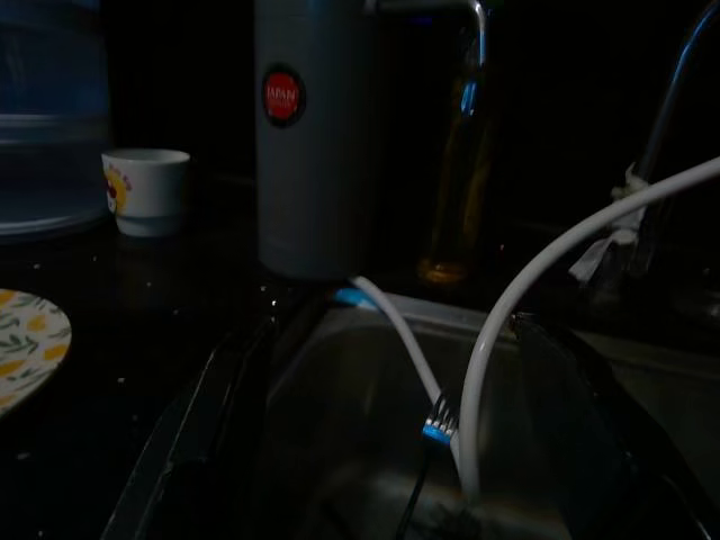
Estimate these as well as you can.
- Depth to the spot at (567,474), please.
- 3.2 inches.
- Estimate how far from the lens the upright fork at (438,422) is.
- 15.0 inches.
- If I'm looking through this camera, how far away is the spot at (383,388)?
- 16.6 inches.
